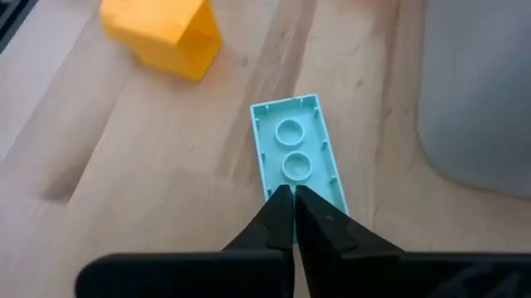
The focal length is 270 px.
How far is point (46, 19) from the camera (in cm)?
14.9
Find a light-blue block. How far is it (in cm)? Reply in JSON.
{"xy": [292, 140], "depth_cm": 11.6}
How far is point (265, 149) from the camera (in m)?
0.116
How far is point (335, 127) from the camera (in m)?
0.120
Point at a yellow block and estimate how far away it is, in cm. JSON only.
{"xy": [167, 28], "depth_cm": 11.8}
